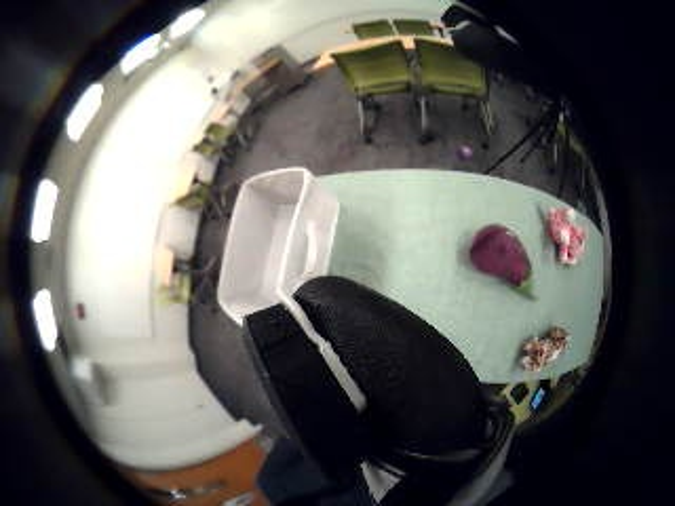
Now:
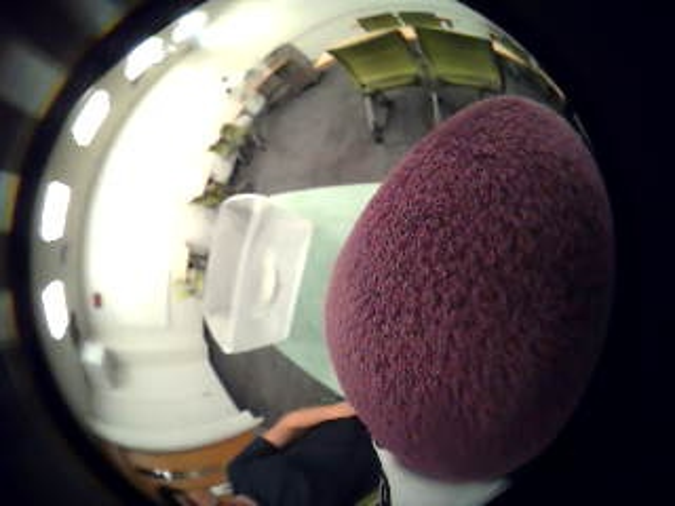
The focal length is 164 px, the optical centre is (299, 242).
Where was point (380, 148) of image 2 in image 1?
[370, 148]
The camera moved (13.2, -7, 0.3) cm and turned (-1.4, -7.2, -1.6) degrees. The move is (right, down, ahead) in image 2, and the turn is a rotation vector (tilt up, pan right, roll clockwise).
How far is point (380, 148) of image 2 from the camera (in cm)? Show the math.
Same point in image 1: (370, 148)
Lens distortion: too large to triangulate
Estimated depth ≈ 116.6 cm
